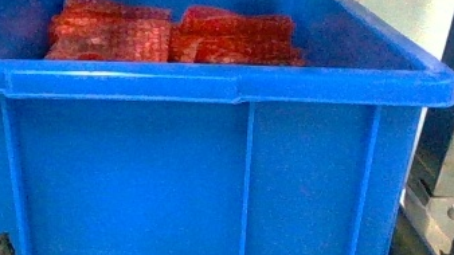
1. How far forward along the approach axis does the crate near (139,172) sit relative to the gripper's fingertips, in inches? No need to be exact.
The crate near (139,172) is 7 inches ahead.
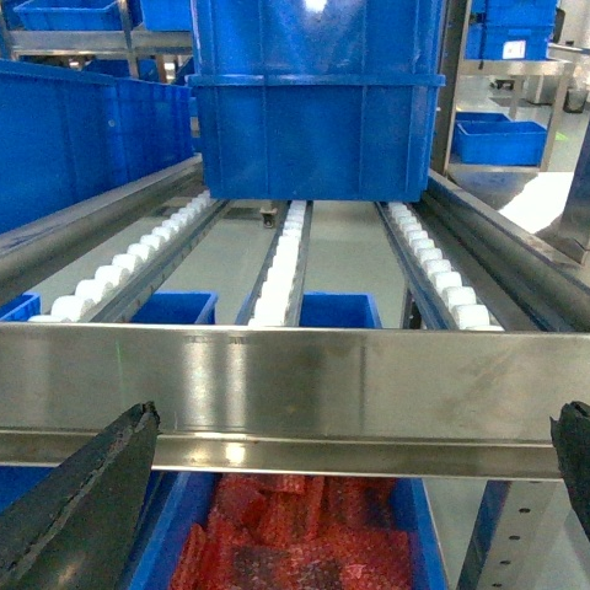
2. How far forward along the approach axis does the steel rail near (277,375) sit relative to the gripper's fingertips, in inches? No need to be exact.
The steel rail near (277,375) is 5 inches ahead.
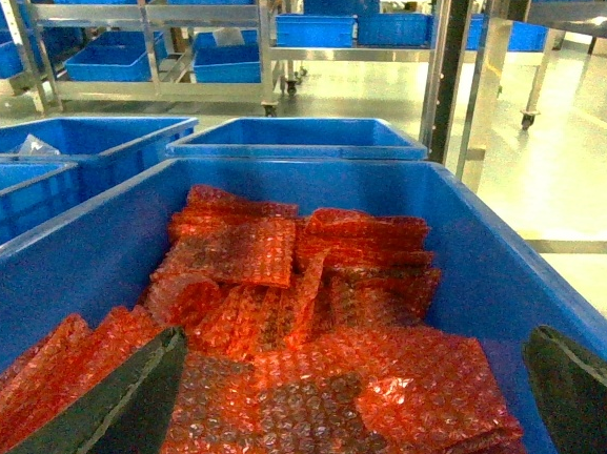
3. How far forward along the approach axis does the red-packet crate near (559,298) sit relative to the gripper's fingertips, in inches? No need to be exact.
The red-packet crate near (559,298) is 4 inches ahead.
